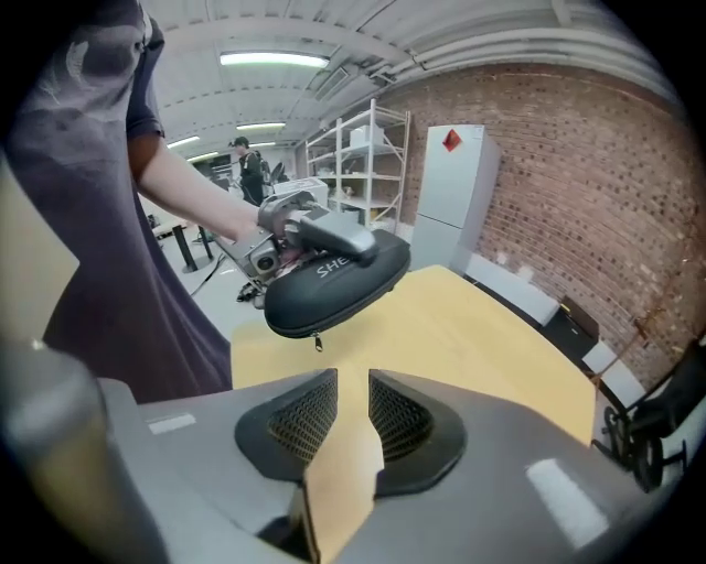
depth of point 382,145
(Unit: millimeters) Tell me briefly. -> The depth of point 382,145 is 1712 millimeters.
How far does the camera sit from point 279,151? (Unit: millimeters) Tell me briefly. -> Point 279,151 appears at a camera distance of 4285 millimeters.
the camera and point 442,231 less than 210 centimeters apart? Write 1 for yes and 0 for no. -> 1
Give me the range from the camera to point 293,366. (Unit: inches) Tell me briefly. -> The z-distance from the camera to point 293,366 is 9 inches.
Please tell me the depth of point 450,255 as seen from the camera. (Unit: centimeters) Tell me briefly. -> Seen from the camera, point 450,255 lies at a depth of 136 centimeters.
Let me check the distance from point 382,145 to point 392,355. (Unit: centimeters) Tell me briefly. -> Going straight from point 382,145 to point 392,355 covers 240 centimeters.
